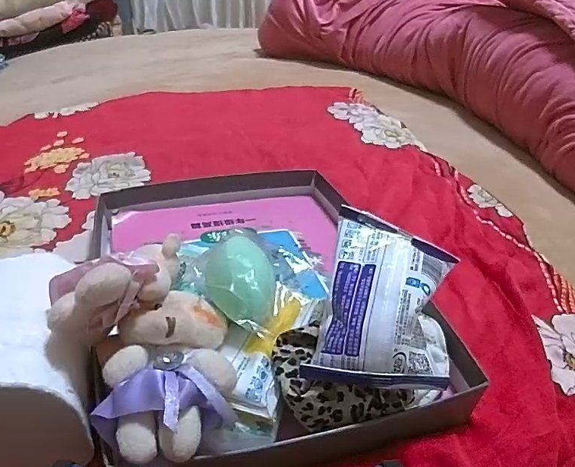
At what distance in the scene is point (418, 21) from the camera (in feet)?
3.160

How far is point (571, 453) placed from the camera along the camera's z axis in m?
0.263

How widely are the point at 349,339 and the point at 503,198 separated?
0.433 metres

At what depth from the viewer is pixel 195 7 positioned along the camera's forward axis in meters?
2.655

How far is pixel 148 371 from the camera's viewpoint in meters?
0.205

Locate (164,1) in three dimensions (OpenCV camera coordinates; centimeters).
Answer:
(-68.7, -146.6, 257.8)

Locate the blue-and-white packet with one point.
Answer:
(381, 309)

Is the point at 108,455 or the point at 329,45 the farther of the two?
the point at 329,45

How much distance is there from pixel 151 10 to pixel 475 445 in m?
2.928

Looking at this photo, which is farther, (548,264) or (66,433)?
(548,264)

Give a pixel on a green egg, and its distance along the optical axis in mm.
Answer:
(241, 279), 258 mm

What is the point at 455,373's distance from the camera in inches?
11.28

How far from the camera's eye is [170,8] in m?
2.617

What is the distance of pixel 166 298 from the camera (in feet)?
0.796

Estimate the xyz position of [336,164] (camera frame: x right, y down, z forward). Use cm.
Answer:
(6.2, -8.9, 59.5)

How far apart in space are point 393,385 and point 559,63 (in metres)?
0.671

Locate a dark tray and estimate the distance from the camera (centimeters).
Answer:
[317,438], 21.8 centimeters

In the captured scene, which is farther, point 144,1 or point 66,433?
point 144,1

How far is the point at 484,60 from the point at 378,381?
762 millimetres

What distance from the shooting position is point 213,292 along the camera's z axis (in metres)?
0.255
